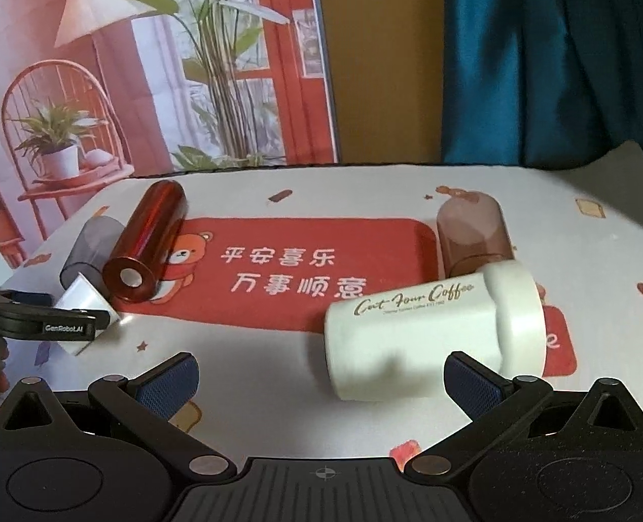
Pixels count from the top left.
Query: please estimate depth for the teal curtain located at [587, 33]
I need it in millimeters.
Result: 289
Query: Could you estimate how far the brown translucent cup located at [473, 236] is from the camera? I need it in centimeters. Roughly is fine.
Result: 31
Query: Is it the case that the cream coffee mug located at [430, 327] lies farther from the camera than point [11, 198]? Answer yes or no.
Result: No
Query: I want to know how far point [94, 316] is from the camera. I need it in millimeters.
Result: 278
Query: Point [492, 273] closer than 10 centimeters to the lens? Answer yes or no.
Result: No
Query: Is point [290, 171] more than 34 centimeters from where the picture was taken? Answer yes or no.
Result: Yes
